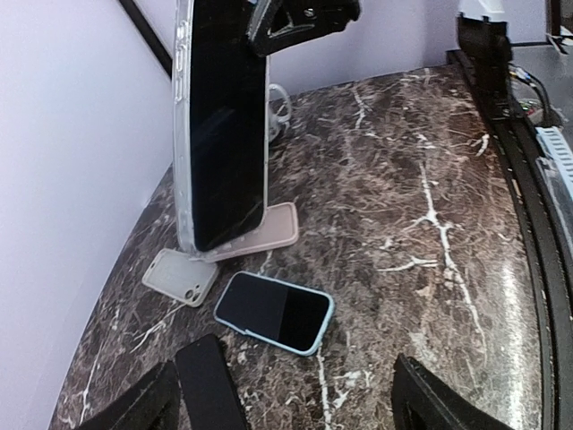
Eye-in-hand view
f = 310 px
In terms of depth, which comes first from the camera: the spot at pixel (202, 202) or the spot at pixel (92, 151)?
(A) the spot at pixel (202, 202)
(B) the spot at pixel (92, 151)
-> (A) the spot at pixel (202, 202)
Tell me how far into the scene the spot at pixel (422, 86) sits, measured from the camera.
(A) 0.53 m
(B) 4.31 m
(C) 2.15 m
(D) 1.07 m
-> (A) 0.53 m
The spot at pixel (222, 27) or the spot at pixel (39, 259), which one's closer?
(A) the spot at pixel (222, 27)
(B) the spot at pixel (39, 259)
-> (A) the spot at pixel (222, 27)
farther from camera: the spot at pixel (182, 171) or the spot at pixel (195, 285)?
(A) the spot at pixel (195, 285)
(B) the spot at pixel (182, 171)
-> (A) the spot at pixel (195, 285)
Next, the distance between the spot at pixel (422, 86) and the spot at pixel (92, 151).
(A) 0.71 m
(B) 1.09 m
-> (A) 0.71 m
